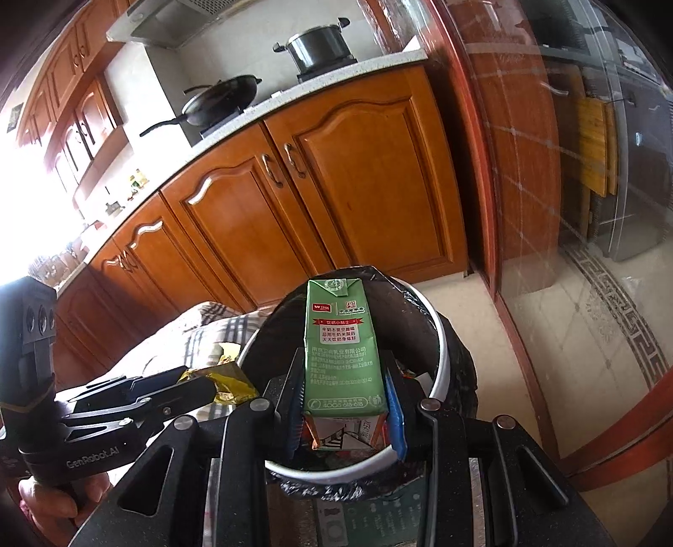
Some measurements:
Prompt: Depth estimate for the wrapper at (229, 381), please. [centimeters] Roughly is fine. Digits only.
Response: 16

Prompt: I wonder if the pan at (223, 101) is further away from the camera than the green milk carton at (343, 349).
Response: yep

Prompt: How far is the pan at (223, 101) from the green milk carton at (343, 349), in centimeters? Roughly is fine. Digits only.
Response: 99

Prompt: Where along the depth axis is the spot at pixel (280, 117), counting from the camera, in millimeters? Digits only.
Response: 566

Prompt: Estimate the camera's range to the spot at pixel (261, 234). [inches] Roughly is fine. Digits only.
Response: 32

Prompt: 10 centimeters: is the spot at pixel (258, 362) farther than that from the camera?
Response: yep

